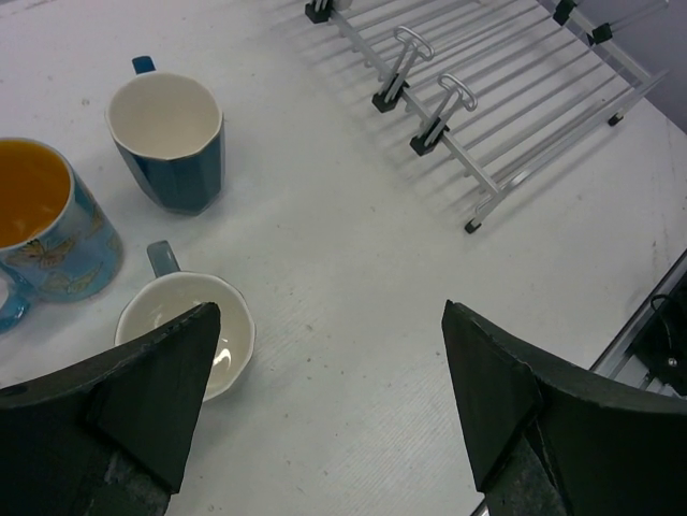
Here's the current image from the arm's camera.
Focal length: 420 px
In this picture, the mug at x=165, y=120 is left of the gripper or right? left
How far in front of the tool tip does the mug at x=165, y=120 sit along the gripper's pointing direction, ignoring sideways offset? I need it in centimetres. 21.0
